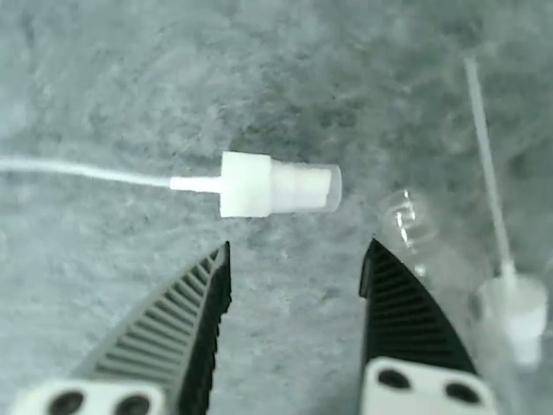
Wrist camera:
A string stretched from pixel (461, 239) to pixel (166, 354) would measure 12.2 centimetres.
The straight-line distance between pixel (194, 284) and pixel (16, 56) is 9.9 centimetres.
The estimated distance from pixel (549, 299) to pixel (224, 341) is 14.5 centimetres.
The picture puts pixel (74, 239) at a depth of 15.7 centimetres.
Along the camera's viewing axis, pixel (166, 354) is 8.5 centimetres out.
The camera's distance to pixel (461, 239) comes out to 15.6 centimetres.
